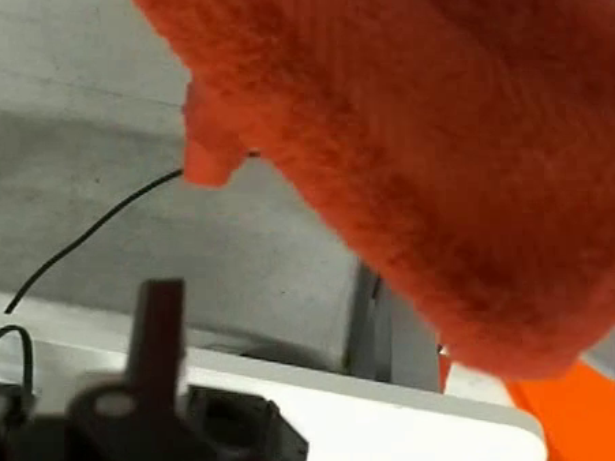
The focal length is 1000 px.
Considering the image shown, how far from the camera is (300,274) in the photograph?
4.920 feet

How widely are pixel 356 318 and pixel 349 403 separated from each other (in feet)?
2.211

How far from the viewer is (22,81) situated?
1.363 m

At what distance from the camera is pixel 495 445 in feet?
2.596

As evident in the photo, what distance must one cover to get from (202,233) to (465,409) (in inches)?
29.39

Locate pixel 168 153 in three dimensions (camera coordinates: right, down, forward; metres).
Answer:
(-0.199, -0.110, 1.411)

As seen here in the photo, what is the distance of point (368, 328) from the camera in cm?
135.9

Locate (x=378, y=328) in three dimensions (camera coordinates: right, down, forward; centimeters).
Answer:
(8.9, 12.5, 129.5)

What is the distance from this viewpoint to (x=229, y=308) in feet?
5.075

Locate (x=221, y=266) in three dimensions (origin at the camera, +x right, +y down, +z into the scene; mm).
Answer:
(-131, 54, 1503)

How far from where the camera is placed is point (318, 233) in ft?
4.786

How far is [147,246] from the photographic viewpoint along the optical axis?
1.497 m

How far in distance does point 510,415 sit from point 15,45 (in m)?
0.866

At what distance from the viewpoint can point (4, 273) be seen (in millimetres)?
1554

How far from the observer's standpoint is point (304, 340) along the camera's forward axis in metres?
1.567
